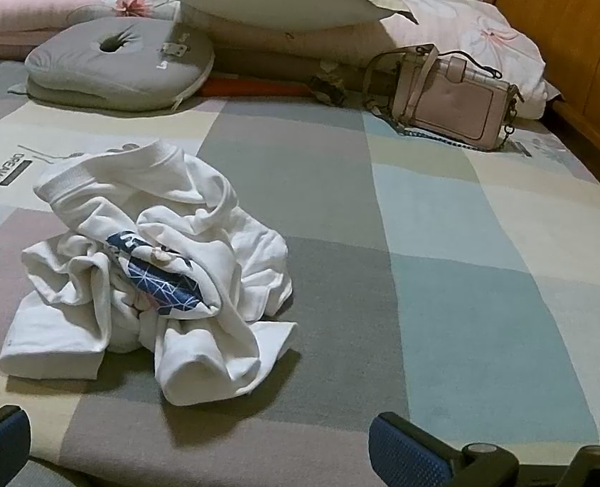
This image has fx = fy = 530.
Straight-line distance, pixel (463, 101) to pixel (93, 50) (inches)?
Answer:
About 26.1 inches apart.
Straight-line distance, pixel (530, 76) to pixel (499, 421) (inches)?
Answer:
About 35.6 inches apart.
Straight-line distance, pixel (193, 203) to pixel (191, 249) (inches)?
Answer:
About 1.9 inches apart.
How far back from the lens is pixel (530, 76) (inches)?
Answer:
41.5 inches, roughly.
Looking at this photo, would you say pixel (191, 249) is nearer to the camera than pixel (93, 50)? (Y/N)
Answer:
Y.
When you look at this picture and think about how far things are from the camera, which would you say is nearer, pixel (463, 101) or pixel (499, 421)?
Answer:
Should be pixel (499, 421).
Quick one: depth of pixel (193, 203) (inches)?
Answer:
15.7 inches, roughly.
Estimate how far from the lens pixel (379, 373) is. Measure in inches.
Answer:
It's 16.5 inches away.
